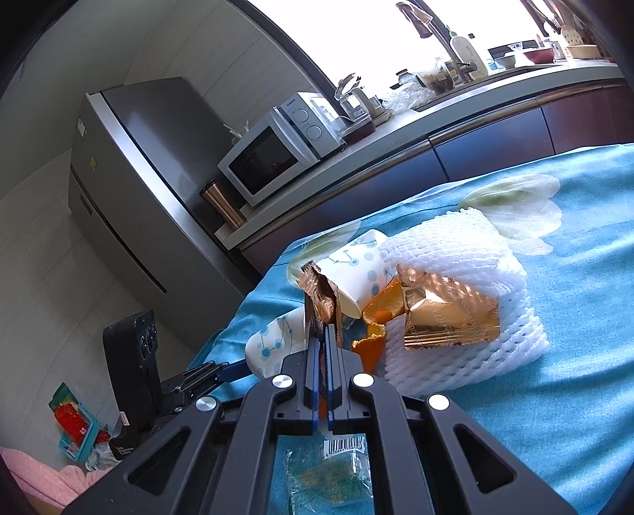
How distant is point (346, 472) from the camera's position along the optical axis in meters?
0.104

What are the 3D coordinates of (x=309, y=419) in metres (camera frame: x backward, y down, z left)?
(-0.067, 0.046, 0.003)

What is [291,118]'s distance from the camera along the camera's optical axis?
0.684 m

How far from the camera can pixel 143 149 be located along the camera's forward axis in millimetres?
651

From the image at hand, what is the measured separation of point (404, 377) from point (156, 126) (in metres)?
1.158

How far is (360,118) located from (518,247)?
3.024 ft

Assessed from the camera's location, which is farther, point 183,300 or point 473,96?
point 183,300

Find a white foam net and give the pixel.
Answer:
[464,277]

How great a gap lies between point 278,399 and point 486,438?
6.8 centimetres

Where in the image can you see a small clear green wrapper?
(337, 468)

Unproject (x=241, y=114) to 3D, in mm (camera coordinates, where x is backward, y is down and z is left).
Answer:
(-1016, -830, 400)

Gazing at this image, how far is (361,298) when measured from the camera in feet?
0.658

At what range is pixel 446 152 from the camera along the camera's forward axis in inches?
18.16

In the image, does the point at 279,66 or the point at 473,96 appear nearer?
the point at 473,96

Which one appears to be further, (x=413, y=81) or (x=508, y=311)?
(x=413, y=81)

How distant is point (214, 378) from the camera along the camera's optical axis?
0.214m

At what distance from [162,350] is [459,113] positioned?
184.6 cm

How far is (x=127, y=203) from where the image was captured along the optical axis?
731mm

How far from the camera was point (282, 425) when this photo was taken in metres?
0.067

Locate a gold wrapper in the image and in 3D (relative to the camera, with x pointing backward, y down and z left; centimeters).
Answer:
(448,317), at (-13.5, 2.7, -8.1)
